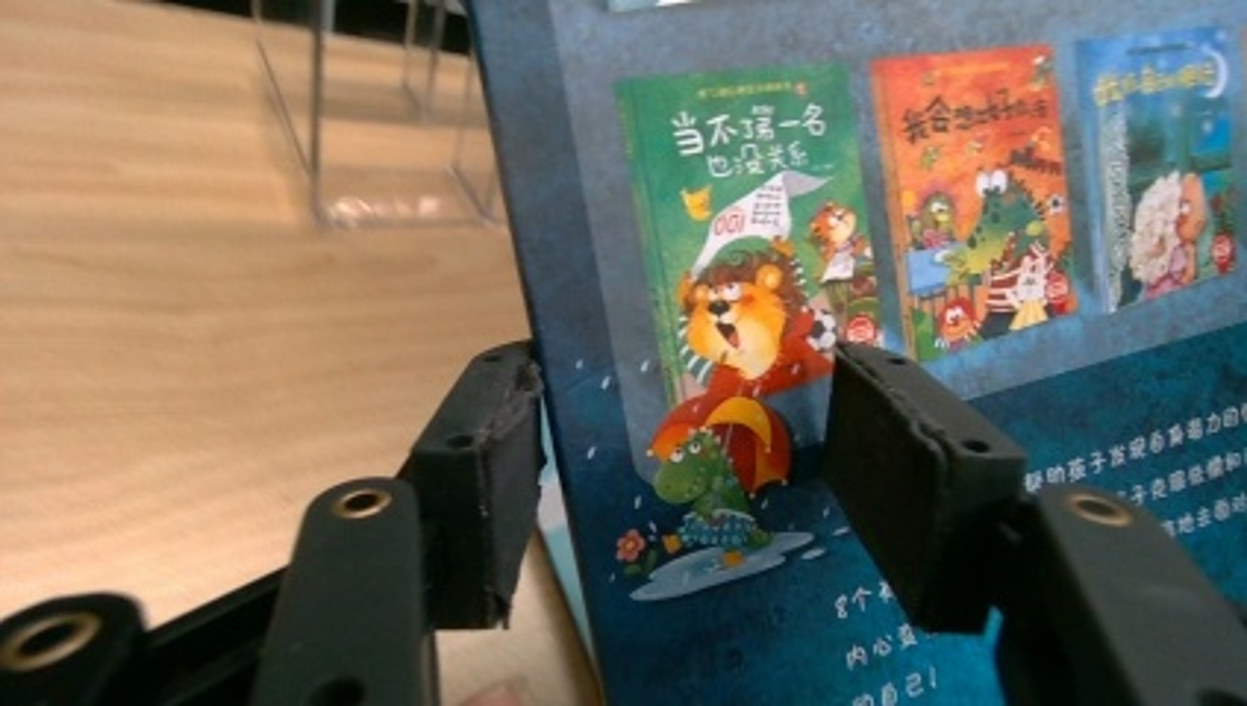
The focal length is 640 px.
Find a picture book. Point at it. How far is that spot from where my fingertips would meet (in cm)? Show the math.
Where the fingertips would meet: at (679, 396), depth ≈ 11.4 cm
Picture book: at (969, 110), depth ≈ 10.9 cm
Forward = object depth − fingertip depth = 10.9 − 11.4 = -0.5 cm
Right of the fingertips ≈ 5.0 cm
Down from the fingertips ≈ -5.0 cm
Distance = √(forward² + right² + down²) = √((-0.5)² + 5.0² + (-5.0)²) = 7.1 cm
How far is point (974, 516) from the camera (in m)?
0.07
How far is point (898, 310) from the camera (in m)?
0.11
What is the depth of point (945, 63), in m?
0.11
